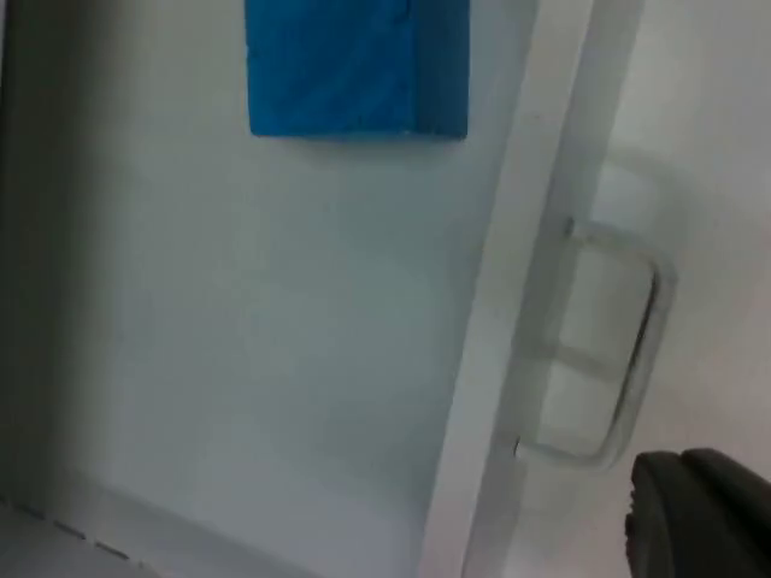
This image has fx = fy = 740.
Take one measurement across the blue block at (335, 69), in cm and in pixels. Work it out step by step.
Actual size ≈ 7.0 cm
Edge pixels: (247, 69), (468, 69)
Size in the image = 468 - 247 = 221 px
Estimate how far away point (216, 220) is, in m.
0.303
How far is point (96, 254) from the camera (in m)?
0.300
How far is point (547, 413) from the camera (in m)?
0.239
